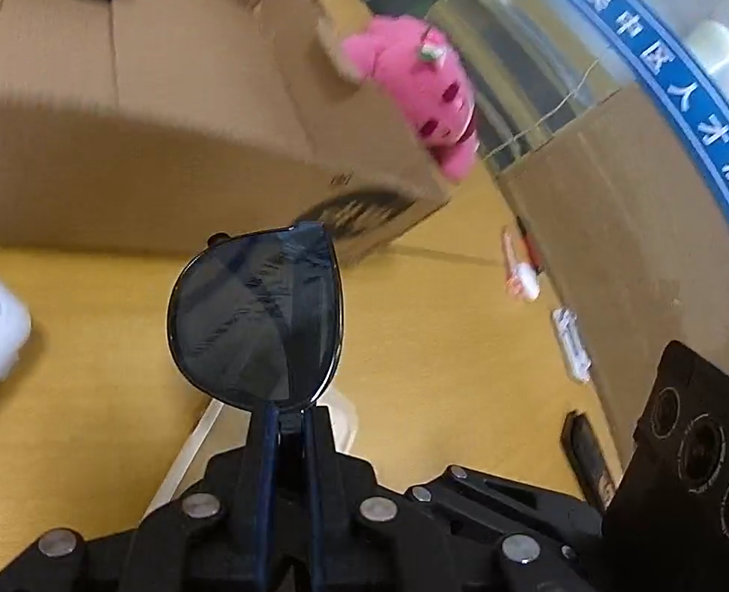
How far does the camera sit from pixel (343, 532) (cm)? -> 7.6 centimeters
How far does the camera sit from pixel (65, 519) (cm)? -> 12.6 centimeters
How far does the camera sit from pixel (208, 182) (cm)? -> 17.3 centimeters
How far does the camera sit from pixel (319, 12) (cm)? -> 36.1 centimeters
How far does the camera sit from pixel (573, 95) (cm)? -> 69.0 centimeters
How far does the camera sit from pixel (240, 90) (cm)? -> 32.6 centimeters
